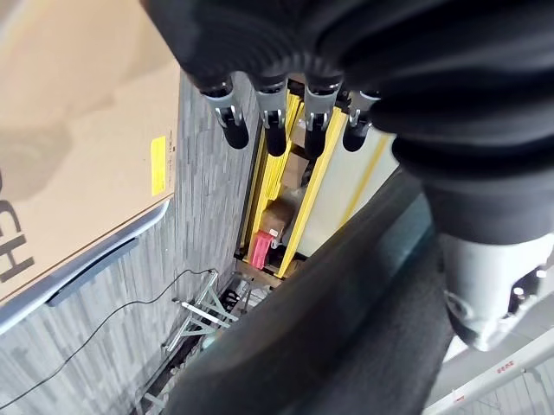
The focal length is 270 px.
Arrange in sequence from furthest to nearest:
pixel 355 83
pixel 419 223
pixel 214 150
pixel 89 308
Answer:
pixel 214 150 > pixel 89 308 > pixel 419 223 > pixel 355 83

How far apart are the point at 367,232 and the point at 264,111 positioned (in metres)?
0.098

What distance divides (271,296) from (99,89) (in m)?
0.304

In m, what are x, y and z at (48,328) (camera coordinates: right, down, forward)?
(-0.838, 0.386, 0.952)

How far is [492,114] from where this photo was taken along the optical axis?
5.0 centimetres

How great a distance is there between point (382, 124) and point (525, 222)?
0.132 ft

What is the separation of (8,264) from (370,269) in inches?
13.78

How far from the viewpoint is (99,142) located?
1.015 feet

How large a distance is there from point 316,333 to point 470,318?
0.057m

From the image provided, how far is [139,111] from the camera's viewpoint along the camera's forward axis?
351mm

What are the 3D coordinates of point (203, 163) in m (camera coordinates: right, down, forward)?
(-0.421, -0.308, 1.428)

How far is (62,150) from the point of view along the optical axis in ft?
0.893

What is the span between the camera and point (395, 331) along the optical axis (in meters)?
0.100

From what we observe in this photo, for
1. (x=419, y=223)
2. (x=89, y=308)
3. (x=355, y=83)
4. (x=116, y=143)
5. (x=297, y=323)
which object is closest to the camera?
(x=355, y=83)

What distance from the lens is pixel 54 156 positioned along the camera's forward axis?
0.267 meters

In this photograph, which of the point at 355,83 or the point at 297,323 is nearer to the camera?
the point at 355,83

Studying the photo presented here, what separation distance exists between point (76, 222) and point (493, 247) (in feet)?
1.324

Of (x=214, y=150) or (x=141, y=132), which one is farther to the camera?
(x=214, y=150)

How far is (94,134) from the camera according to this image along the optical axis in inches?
11.81

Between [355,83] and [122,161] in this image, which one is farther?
[122,161]

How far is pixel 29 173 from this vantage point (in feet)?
0.821

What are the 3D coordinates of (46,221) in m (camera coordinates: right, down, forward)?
(-0.254, 0.001, 0.288)

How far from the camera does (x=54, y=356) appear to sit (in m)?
1.028
